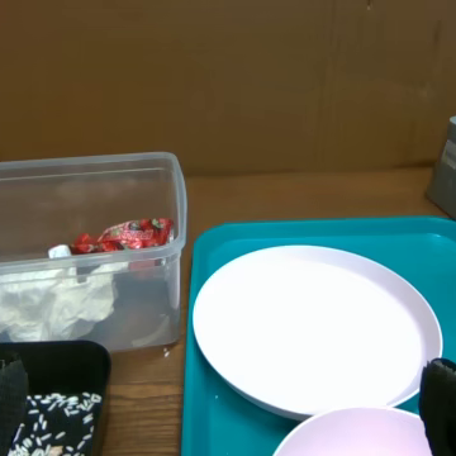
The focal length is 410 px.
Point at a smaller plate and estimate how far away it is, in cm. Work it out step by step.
Pixel: (318, 331)
Endpoints: (199, 346), (432, 312)
Apparent size = sqrt((432 - 199)^2 + (346 - 312)^2) = 235 px
Actual size ≈ 18.3 cm
Distance from the camera = focal length * actual size / apparent size = 410 * 18.3 / 235 = 31.9 cm
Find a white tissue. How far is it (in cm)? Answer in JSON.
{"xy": [37, 305], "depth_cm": 27.9}
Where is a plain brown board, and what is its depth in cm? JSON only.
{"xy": [270, 86], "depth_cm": 55.9}
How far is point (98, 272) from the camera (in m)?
0.269
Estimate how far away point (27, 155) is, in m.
0.604
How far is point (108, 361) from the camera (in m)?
0.263
